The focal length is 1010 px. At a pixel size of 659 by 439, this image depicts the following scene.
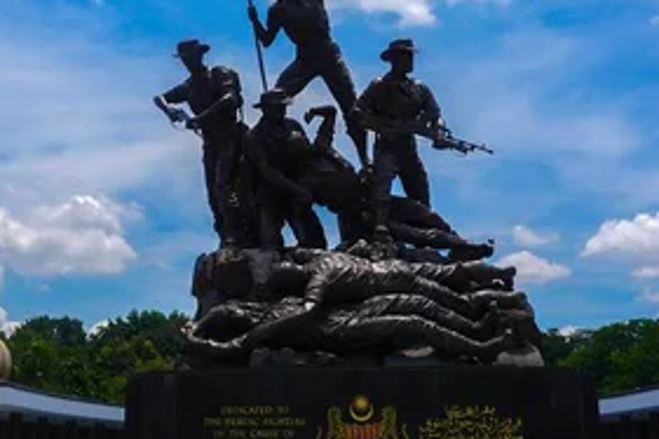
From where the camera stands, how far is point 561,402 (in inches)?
494

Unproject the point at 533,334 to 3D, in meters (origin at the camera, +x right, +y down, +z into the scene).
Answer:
(2.70, 1.52, 13.51)

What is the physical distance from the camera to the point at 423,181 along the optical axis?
15.3m

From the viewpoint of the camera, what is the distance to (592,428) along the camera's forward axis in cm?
1258

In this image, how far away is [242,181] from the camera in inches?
598

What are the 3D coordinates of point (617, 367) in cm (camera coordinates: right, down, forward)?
(1684, 860, 5971)

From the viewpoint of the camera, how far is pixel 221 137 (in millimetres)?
15417

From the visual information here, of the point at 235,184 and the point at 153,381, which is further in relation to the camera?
the point at 235,184

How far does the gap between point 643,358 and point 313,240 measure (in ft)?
156

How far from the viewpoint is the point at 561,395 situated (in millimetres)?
12583

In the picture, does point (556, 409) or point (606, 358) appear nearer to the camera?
point (556, 409)

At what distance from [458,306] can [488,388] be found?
1.42 meters

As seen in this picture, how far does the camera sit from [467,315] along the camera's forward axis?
13.5 metres

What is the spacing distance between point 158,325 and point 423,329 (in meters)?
58.9

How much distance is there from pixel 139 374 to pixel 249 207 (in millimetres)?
3310

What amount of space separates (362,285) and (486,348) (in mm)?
1790

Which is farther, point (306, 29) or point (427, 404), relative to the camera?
point (306, 29)

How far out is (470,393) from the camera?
12462mm

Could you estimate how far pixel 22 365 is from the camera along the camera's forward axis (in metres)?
48.9

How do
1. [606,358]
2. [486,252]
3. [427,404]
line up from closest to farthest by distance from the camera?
[427,404]
[486,252]
[606,358]

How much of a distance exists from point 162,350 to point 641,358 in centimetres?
2836

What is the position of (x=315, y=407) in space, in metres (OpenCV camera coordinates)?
(-0.17, 2.27, 12.36)

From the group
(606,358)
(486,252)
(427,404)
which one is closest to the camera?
(427,404)
